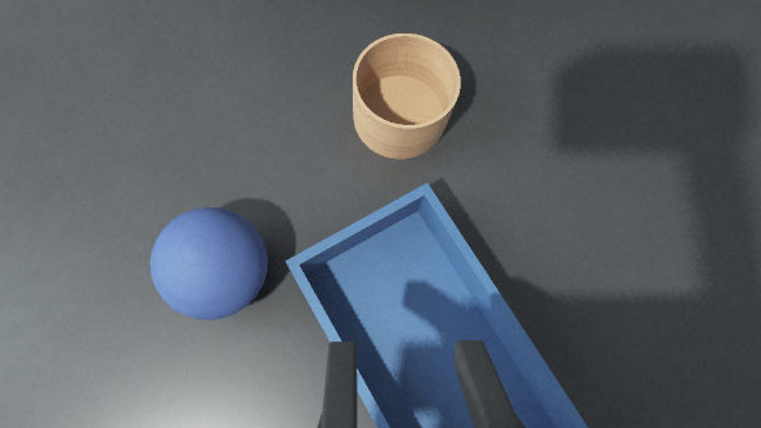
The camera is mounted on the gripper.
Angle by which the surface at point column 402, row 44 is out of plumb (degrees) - 0°
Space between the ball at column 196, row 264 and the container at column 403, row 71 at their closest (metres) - 0.059 metres
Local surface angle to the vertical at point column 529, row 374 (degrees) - 1°
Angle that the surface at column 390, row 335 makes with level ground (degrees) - 0°
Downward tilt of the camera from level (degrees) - 72°
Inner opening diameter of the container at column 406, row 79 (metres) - 0.038 metres
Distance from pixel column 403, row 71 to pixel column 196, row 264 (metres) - 0.122 metres
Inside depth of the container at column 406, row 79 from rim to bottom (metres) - 0.026 metres
